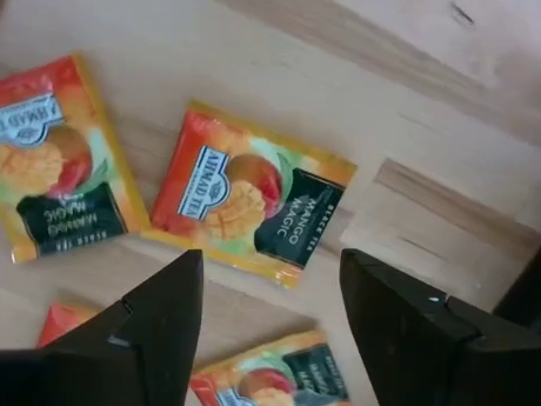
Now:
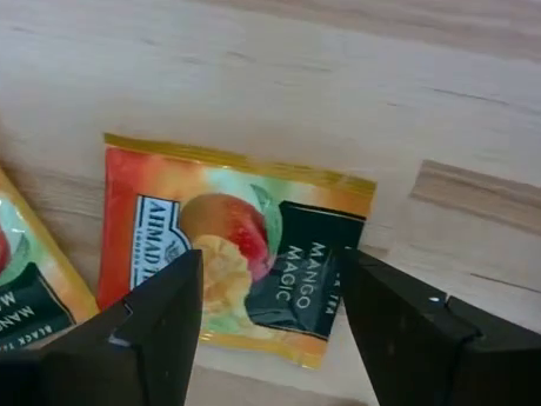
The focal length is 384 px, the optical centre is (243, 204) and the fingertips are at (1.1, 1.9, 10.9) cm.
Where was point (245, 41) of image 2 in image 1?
[294, 58]
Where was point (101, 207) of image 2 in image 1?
[170, 150]
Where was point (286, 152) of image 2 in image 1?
[302, 135]
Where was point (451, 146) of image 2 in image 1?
[403, 152]
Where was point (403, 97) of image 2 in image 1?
[382, 115]
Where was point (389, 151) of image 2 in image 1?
[367, 147]
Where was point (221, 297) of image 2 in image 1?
[239, 227]
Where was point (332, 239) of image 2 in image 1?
[322, 198]
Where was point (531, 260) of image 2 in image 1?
[435, 233]
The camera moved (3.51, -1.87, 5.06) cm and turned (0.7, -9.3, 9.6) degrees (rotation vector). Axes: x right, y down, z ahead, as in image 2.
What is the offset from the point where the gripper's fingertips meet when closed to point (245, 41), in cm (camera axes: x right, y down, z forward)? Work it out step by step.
Same point in image 1: (294, 58)
Lens distortion: small
Without the rotation = (294, 58) rotated by (-0.7, 9.3, -9.6) degrees = (333, 47)
Parallax in x = 333 - 245 = 88 px
Pixels from centre = 333 - 243 = 90 px
Depth = (focal length · move right - pixels from centre · move ahead) / parallax = (384 · 3.51 - 90 · 5.06) / 88 = (1347.84 - 455.4) / 88 = 892.44 / 88 = 10.1 cm
Right of the camera = (x - centre x) · depth / focal length = (245 - 243) · 10.1 / 384 = 0.1 cm
Down from the camera = (y - centre y) · depth / focal length = (41 - 204) · 10.1 / 384 = -4.3 cm
Offset = (right, down, depth) - fingertips = (0.1, -4.3, 10.1) - (1.1, 1.9, 10.9) = (-1.0, -6.2, -0.8) cm
Would closing now pinch that exact spot? no
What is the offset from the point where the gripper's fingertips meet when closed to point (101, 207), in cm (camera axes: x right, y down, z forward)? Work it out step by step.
Same point in image 1: (170, 150)
Lens distortion: small
Without the rotation = (170, 150) rotated by (-0.7, 9.3, -9.6) degrees = (226, 163)
Parallax in x = 226 - 101 = 125 px
Pixels from centre = 226 - 243 = -17 px
Depth = (focal length · move right - pixels from centre · move ahead) / parallax = (384 · 3.51 - (-17) · 5.06) / 125 = (1347.84 - (-86.02)) / 125 = 1433.86 / 125 = 11.5 cm
Right of the camera = (x - centre x) · depth / focal length = (101 - 243) · 11.5 / 384 = -4.3 cm
Down from the camera = (y - centre y) · depth / focal length = (207 - 204) · 11.5 / 384 = 0.1 cm
Offset = (right, down, depth) - fingertips = (-4.3, 0.1, 11.5) - (1.1, 1.9, 10.9) = (-5.4, -1.8, 0.6) cm
Would closing now pinch that exact spot? no
